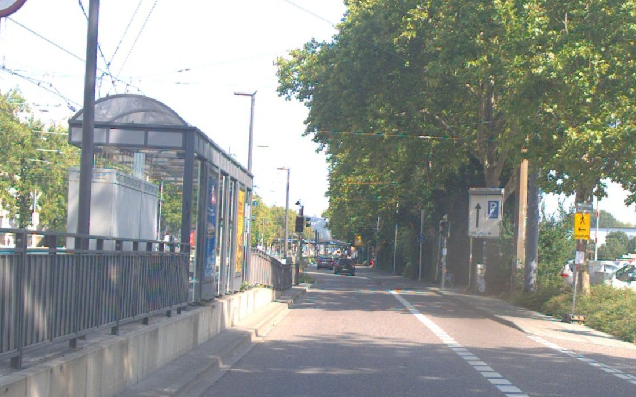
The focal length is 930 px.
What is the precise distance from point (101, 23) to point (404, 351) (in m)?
7.27

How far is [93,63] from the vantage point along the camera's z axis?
894cm

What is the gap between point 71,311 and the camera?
7936mm

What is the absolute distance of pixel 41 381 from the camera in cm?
666

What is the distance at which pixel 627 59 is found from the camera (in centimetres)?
2521

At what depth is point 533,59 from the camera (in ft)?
74.8

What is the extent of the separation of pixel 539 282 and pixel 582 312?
40.4ft

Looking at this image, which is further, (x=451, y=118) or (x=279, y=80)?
(x=451, y=118)

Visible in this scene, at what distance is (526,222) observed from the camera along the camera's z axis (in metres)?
35.4

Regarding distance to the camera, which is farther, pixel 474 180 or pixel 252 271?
pixel 474 180

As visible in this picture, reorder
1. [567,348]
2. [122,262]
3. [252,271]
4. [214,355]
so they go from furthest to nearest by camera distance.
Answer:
1. [252,271]
2. [567,348]
3. [214,355]
4. [122,262]

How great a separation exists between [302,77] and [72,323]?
112ft

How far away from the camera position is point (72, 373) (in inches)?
294

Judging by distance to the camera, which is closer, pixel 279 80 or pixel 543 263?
pixel 543 263

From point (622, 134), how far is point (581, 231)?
274 cm

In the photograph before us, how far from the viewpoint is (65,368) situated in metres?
7.23

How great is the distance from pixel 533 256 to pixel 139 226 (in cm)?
2380

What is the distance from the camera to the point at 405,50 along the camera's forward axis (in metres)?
36.7

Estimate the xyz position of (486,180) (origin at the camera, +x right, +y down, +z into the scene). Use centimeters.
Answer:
(752, -80, 4130)

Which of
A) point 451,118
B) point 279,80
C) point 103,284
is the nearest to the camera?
point 103,284

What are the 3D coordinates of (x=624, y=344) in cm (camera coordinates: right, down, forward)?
(571, 259, 1702)

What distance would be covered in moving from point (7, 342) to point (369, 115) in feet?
103

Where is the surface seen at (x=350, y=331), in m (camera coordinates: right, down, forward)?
(0.62, 2.44, 17.77)
